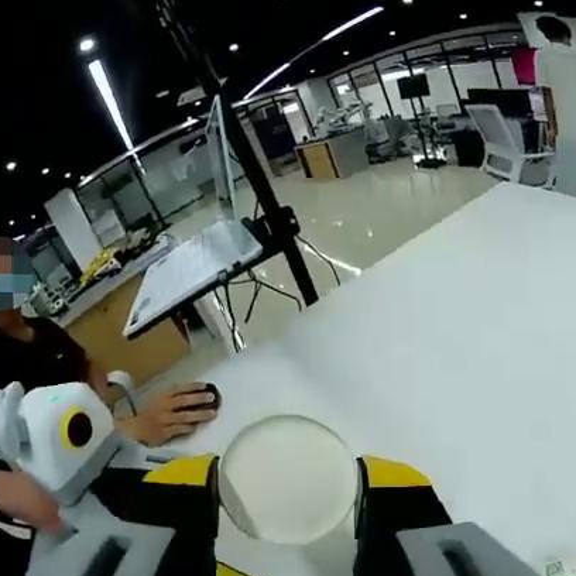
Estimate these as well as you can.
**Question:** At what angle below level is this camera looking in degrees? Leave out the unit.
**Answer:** 29

